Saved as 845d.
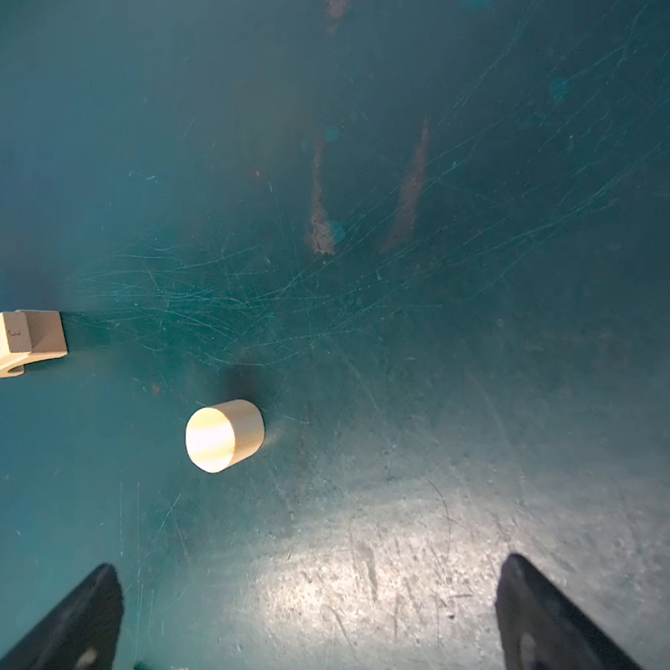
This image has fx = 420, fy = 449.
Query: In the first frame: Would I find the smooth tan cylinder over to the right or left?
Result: left
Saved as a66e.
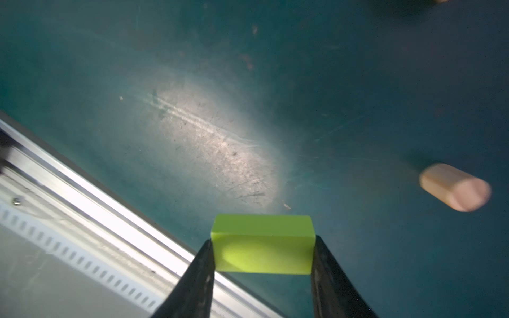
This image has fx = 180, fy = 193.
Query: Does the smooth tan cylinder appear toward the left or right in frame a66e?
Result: right
